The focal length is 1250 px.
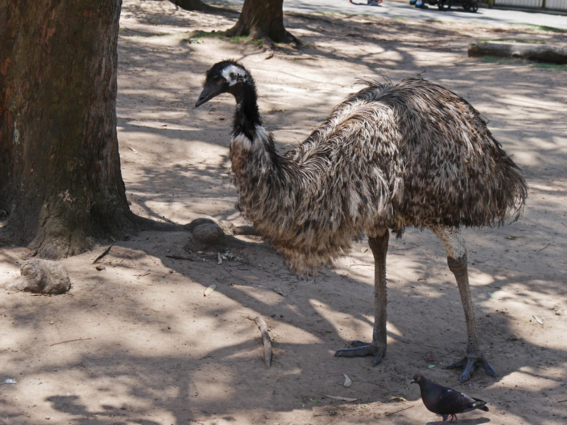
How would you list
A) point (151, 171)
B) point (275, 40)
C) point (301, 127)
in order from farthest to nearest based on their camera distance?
1. point (275, 40)
2. point (301, 127)
3. point (151, 171)

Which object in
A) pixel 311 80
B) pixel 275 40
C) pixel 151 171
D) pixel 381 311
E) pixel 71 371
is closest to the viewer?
pixel 71 371

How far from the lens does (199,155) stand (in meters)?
16.7

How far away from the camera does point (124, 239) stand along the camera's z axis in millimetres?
10562

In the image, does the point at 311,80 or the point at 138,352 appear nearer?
the point at 138,352

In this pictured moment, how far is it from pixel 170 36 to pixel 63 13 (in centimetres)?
2097

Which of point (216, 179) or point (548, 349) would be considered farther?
point (216, 179)

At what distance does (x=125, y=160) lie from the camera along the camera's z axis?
15.4 meters

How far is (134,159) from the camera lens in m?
15.6

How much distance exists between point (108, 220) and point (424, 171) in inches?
129

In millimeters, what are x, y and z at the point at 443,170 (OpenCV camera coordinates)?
(1055, -278, 8250)

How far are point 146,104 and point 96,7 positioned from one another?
37.7ft

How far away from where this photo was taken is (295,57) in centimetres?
2903

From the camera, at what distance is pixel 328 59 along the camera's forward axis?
30.0m

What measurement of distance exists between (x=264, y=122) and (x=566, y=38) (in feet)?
65.3

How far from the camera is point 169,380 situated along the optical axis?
7664 mm

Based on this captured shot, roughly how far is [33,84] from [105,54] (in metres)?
0.63

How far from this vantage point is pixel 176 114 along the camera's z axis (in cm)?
2020

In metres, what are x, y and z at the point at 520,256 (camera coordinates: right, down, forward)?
(2.36, 0.43, 12.48)

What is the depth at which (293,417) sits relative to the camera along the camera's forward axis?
741cm

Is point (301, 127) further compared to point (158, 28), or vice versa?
point (158, 28)

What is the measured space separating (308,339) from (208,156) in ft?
25.7

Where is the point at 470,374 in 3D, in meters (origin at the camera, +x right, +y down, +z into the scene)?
(1.30, 1.12, 8.71)
